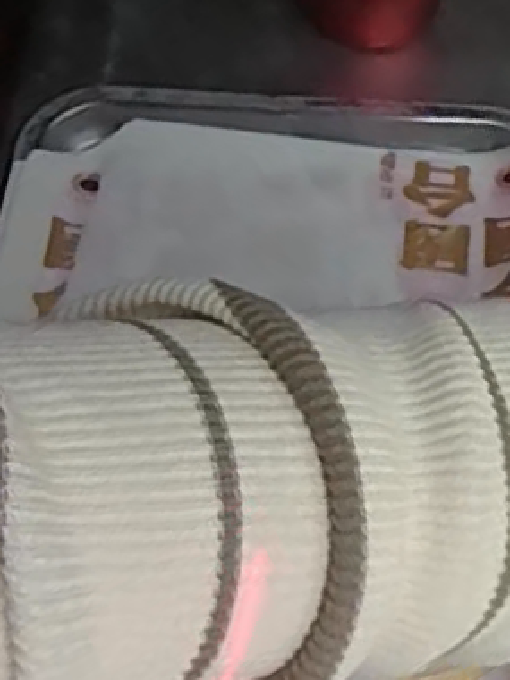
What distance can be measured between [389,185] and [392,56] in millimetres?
89

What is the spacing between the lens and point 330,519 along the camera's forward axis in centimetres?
19.6

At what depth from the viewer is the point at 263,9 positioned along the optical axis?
541 mm

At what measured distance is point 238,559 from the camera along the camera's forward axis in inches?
7.46

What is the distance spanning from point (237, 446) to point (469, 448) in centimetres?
5.0

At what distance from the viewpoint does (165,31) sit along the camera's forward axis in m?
0.552

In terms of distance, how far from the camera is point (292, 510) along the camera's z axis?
195 mm

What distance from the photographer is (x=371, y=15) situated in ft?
1.675

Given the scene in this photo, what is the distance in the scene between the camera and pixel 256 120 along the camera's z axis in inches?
19.48

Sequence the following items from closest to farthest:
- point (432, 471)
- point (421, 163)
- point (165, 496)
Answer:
point (165, 496) < point (432, 471) < point (421, 163)

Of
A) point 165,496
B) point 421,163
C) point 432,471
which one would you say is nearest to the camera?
point 165,496

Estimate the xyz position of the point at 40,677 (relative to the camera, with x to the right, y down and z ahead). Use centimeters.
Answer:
(-3.4, 5.3, 17.6)

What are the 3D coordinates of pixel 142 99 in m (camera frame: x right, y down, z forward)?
(-0.055, -0.117, 0.496)

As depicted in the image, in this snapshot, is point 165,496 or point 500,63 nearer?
point 165,496

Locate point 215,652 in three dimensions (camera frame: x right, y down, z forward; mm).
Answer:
(-7, 56, 195)

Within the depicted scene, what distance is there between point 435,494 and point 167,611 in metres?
0.056

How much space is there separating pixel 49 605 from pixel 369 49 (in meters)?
0.412

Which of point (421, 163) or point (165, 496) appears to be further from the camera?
point (421, 163)

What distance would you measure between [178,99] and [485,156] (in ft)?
0.502

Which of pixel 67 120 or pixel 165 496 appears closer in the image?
pixel 165 496

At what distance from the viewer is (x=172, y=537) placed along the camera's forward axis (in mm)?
183

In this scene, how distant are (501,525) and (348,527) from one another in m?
0.037

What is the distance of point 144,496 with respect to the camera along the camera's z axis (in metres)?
0.182
